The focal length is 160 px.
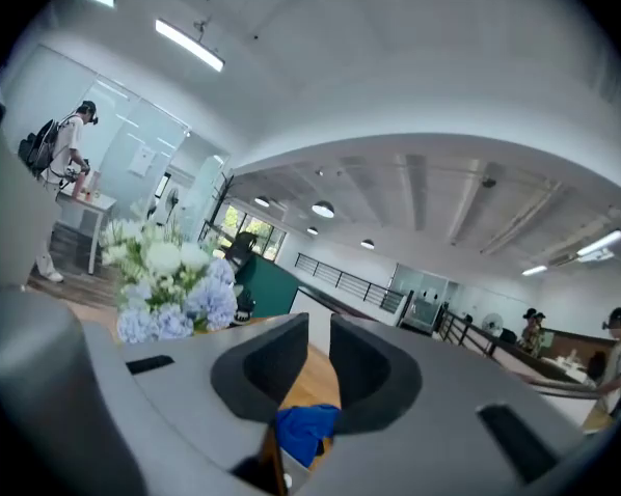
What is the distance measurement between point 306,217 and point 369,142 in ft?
18.880

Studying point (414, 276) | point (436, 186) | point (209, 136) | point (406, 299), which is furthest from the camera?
point (414, 276)

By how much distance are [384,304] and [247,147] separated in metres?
6.843

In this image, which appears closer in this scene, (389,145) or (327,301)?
(327,301)

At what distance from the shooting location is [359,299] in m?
6.245

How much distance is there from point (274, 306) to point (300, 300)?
331 mm

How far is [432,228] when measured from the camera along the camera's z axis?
4573 millimetres

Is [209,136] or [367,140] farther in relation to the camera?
[209,136]

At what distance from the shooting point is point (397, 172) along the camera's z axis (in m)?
3.011

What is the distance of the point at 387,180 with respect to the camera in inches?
135.13

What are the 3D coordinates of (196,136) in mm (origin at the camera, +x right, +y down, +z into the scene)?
(-2129, -2015, 2138)

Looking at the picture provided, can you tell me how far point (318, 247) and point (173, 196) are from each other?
634.6cm

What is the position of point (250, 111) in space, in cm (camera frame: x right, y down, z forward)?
(-129.4, -284.0, 252.0)

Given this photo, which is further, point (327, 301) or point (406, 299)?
point (406, 299)

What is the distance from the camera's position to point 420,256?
530.1cm

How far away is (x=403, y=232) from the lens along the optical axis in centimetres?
581.1

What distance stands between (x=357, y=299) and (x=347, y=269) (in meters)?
1.406

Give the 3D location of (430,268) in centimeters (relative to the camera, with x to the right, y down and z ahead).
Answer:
(452.5, 82.3, 501.8)

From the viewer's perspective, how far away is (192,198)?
284.7 centimetres

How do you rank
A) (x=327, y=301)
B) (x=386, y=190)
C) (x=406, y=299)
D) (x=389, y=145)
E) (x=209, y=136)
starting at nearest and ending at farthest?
(x=327, y=301), (x=389, y=145), (x=209, y=136), (x=386, y=190), (x=406, y=299)

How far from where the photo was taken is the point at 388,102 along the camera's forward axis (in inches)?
35.96

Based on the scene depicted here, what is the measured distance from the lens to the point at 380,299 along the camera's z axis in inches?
233.99

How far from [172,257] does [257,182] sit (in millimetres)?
6446
